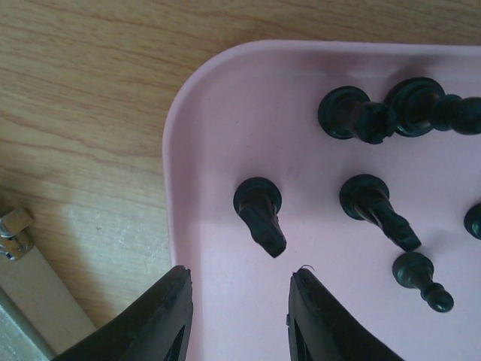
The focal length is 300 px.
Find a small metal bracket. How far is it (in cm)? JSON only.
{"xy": [16, 242], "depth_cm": 11.0}
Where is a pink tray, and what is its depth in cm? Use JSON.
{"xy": [241, 123], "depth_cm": 10.2}
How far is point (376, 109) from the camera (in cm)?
7.6
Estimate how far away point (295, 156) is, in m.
0.107
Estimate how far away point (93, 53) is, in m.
0.097
